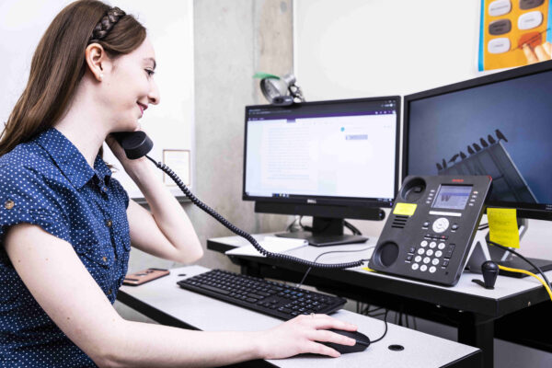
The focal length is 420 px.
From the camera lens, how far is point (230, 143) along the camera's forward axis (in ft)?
6.24

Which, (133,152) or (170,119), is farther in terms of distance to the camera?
(170,119)

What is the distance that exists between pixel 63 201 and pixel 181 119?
101 cm

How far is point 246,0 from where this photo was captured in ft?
6.33

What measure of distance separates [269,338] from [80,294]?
0.32m

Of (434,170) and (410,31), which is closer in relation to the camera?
(434,170)

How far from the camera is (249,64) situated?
1.95 m

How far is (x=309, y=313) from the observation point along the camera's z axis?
2.93ft

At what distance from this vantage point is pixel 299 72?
7.07 ft

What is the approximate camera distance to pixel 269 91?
1.78m

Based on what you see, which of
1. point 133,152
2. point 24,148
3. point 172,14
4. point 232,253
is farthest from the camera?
point 172,14

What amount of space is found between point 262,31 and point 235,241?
1.05 m

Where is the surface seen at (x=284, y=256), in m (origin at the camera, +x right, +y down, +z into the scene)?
(0.02, 0.20, 1.17)

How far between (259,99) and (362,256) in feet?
3.46

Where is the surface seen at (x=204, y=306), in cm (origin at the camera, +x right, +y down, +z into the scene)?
(-17, 30, 101)

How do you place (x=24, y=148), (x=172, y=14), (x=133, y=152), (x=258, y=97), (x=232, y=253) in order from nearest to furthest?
(x=24, y=148)
(x=133, y=152)
(x=232, y=253)
(x=172, y=14)
(x=258, y=97)

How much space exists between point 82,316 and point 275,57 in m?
1.68

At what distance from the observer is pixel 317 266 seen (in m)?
1.10

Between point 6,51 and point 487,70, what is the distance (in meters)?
1.59

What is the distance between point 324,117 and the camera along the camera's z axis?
1527mm

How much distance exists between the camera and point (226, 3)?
6.08 ft

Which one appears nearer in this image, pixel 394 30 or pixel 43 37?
pixel 43 37

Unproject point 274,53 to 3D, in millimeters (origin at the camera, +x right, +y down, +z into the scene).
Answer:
(-7, -646, 2064)
